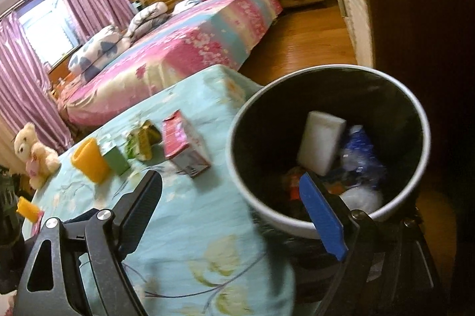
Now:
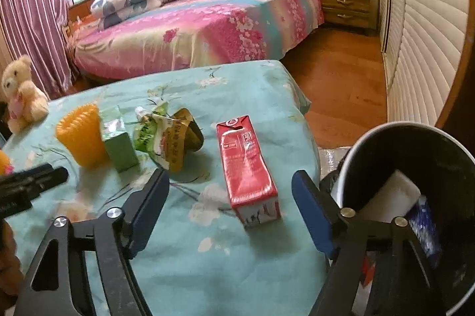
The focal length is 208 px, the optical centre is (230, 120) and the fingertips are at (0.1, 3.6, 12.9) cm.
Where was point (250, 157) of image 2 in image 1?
[178, 131]
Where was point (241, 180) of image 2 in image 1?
[172, 144]
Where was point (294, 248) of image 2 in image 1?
[220, 182]
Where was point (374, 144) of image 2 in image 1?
[273, 98]
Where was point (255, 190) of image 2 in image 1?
[178, 146]
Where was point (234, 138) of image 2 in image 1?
[171, 124]
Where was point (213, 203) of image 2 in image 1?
[173, 170]
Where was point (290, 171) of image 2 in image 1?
[218, 137]
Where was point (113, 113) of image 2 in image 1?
[107, 139]
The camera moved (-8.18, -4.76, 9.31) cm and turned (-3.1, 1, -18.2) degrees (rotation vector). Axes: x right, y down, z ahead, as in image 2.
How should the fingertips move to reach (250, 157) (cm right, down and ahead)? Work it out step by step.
Match in image 1: (178, 131)
Lens distortion: small
Corrected for the turn = (178, 131) rotated by (3.1, -1, 18.2) degrees = (175, 103)
Parallax in x = 175 - 250 = -75 px
Pixels from centre = 175 - 230 = -55 px
Depth = (focal length × move right - pixels from centre × move ahead) / parallax = (208 × (-8.18) - (-55) × 9.31) / (-75) = (-1701.44 - (-512.05)) / (-75) = -1189.39 / (-75) = 15.9 cm
Right of the camera = (x - centre x) × depth / focal length = (250 - 230) × 15.9 / 208 = 1.5 cm
Down from the camera = (y - centre y) × depth / focal length = (157 - 120) × 15.9 / 208 = 2.8 cm
Offset = (right, down, depth) - fingertips = (1.5, 2.8, 15.9) - (0.1, 3.6, 12.9) = (1.4, -0.8, 3.0) cm
Between the fingers? no
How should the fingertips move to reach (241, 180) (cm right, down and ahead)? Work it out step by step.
Match in image 1: (172, 144)
Lens distortion: small
Corrected for the turn = (172, 144) rotated by (3.1, -1, 18.2) degrees = (165, 113)
Parallax in x = 165 - 241 = -76 px
Pixels from centre = 165 - 230 = -65 px
Depth = (focal length × move right - pixels from centre × move ahead) / parallax = (208 × (-8.18) - (-65) × 9.31) / (-76) = (-1701.44 - (-605.15)) / (-76) = -1096.29 / (-76) = 14.4 cm
Right of the camera ≈ 0.9 cm
Down from the camera ≈ 4.4 cm
Offset = (right, down, depth) - fingertips = (0.9, 4.4, 14.4) - (0.1, 3.6, 12.9) = (0.8, 0.8, 1.5) cm
Between the fingers? maybe
